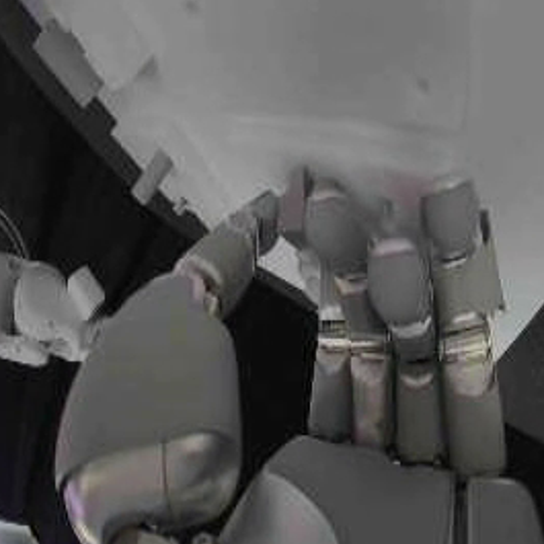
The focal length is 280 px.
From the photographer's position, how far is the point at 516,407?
19.1cm

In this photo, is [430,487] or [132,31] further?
[132,31]

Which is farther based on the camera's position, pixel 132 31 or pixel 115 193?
pixel 115 193

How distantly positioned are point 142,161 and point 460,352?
0.305 meters

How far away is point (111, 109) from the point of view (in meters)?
0.254

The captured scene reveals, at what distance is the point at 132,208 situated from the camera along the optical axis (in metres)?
1.083

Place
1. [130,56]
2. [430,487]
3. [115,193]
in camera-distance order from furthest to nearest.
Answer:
[115,193], [130,56], [430,487]

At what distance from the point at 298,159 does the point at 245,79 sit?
0.120ft

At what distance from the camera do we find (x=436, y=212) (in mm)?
72

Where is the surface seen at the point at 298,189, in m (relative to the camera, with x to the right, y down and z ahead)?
(0.011, -0.029, 0.120)

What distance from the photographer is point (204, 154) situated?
0.201 m

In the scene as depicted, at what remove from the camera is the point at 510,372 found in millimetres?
160

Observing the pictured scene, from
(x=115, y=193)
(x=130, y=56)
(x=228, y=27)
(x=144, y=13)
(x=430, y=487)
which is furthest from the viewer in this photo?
(x=115, y=193)

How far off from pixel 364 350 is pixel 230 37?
0.102 metres

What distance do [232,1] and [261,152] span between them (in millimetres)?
68

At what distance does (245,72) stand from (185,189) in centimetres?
17.6

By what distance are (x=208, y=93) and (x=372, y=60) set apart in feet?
0.283

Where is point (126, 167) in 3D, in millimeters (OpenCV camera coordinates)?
(-266, -151, 467)

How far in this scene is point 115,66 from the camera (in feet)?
0.422

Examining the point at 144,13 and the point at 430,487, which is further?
the point at 144,13

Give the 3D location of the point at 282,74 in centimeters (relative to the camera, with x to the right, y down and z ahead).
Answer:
(0.2, -5.5, 8.9)

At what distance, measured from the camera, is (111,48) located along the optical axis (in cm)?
12.3

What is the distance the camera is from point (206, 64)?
0.356 ft
